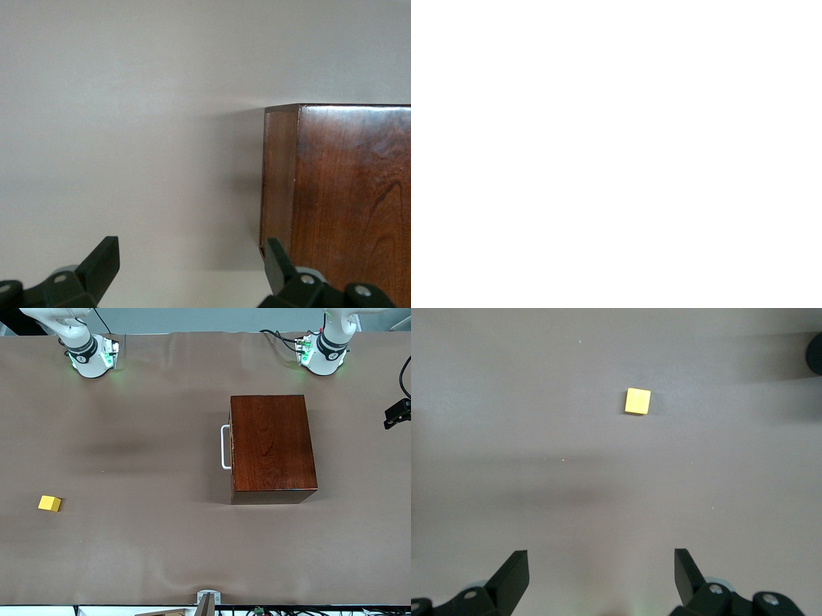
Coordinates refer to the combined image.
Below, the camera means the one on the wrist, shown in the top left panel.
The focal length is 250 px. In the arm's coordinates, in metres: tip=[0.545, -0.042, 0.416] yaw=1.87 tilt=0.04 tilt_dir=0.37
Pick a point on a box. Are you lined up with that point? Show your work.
Box: at (346, 193)
Going straight down, the gripper lands at: (202, 160)
Gap right in the image ≈ 0.225 m
Gap up in the image ≈ -0.027 m
Image right, in the arm's axes = (cos(yaw), sin(yaw)) = (cos(1.87), sin(1.87)) = (-0.295, 0.956)
Image up, in the arm's axes = (-sin(yaw), cos(yaw)) = (-0.956, -0.295)
Move = gap right · image right + gap up · image up = 0.225 · (-0.295, 0.956) + (-0.027) · (-0.956, -0.295) = (-0.041, 0.223) m
New position = tip + move = (0.545, -0.042) + (-0.041, 0.223) = (0.504, 0.181) m
Length of the move = √((-0.041)² + 0.223²) = 0.227 m
Lined up (within 0.02 m)? 0.227 ≥ 0.02, so no
